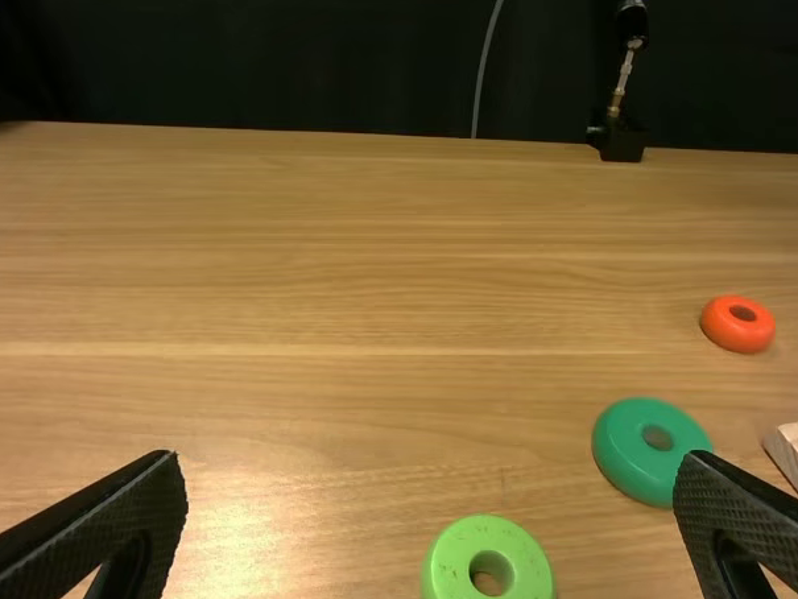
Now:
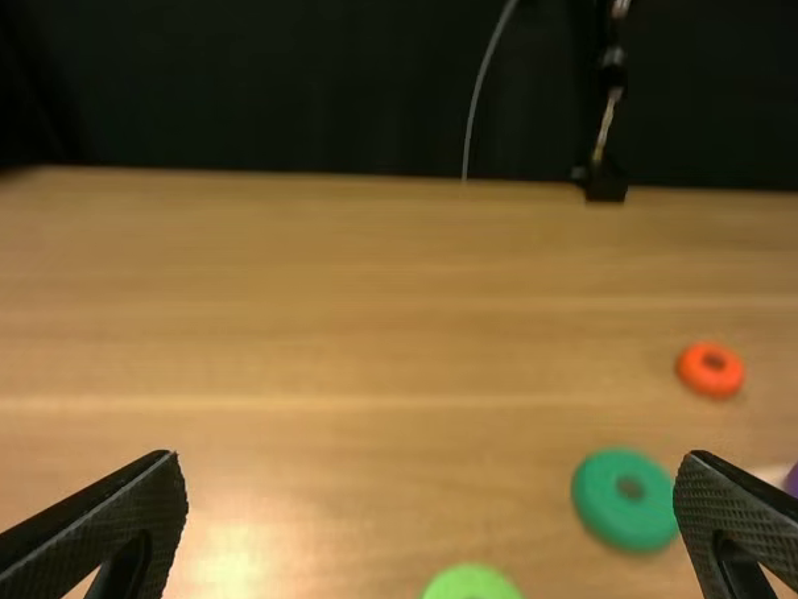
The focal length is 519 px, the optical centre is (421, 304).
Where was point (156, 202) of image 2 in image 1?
[152, 155]
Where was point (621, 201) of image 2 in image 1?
[638, 161]
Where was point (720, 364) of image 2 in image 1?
[750, 317]
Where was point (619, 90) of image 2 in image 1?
[638, 41]
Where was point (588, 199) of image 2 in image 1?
[603, 160]
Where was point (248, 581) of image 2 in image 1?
[245, 530]
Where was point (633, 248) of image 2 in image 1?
[653, 203]
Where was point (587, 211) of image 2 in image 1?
[603, 167]
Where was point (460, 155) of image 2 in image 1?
[470, 109]
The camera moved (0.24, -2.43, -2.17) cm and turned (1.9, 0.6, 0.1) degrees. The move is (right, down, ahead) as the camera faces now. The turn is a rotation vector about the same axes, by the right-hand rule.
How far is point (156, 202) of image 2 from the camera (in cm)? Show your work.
Same point in image 1: (152, 155)
Lens distortion: small
Corrected for the turn = (152, 155) rotated by (-1.9, -0.6, -0.1) degrees = (147, 173)
Disparity in y = 173 − 202 = -29 px
Pixels from centre = 173 − 304 = -131 px
Depth = (focal length × move down − pixels from centre × move ahead) ÷ disparity = (519 × (-2.43) − (-131) × (-2.17)) ÷ (-29) = (-1261.17 − 284.27) ÷ (-29) = -1545.44 ÷ (-29) = 53.3 cm
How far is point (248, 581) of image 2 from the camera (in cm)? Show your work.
Same point in image 1: (245, 530)
Lens distortion: small
Corrected for the turn = (245, 530) rotated by (-1.9, -0.6, -0.1) degrees = (237, 552)
Disparity in y = 552 − 581 = -29 px
Pixels from centre = 552 − 304 = 248 px
Depth = (focal length × move down − pixels from centre × move ahead) ÷ disparity = (519 × (-2.43) − 248 × (-2.17)) ÷ (-29) = (-1261.17 − (-538.16)) ÷ (-29) = -723.01 ÷ (-29) = 24.9 cm
